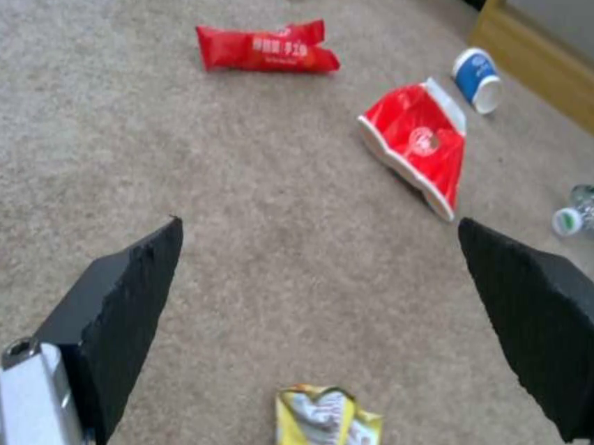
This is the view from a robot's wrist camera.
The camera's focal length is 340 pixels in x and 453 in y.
What depth does the camera see the spot at pixel (x=215, y=102) at?
A. 287.3 centimetres
B. 154.7 centimetres
C. 83.3 centimetres
D. 44.9 centimetres
D
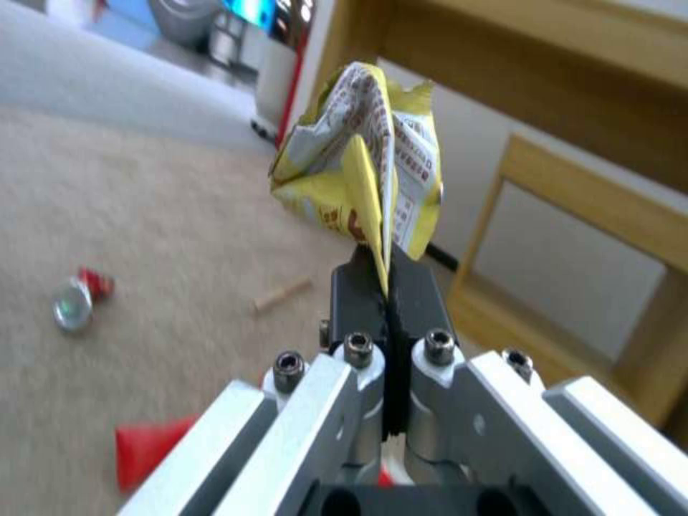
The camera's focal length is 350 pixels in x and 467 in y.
What depth does the camera see the spot at pixel (x=396, y=59) at?
A. 686.9 centimetres
B. 152.1 centimetres
C. 323.3 centimetres
B
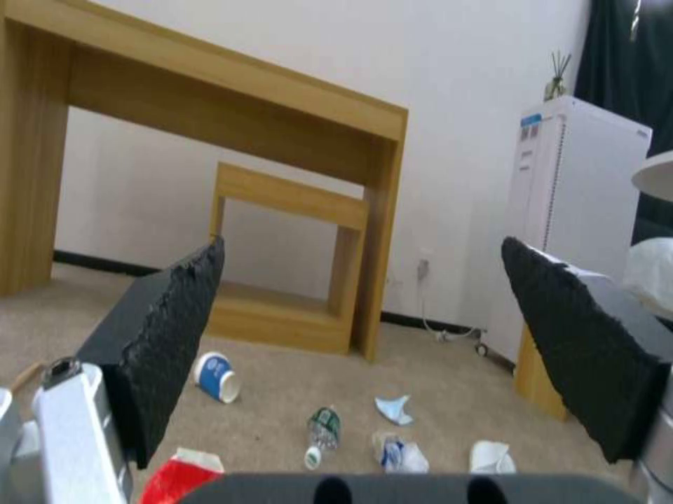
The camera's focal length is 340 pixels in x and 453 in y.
What depth does the camera see the spot at pixel (x=261, y=409) at?
A. 90.5 centimetres
B. 45.9 centimetres
A
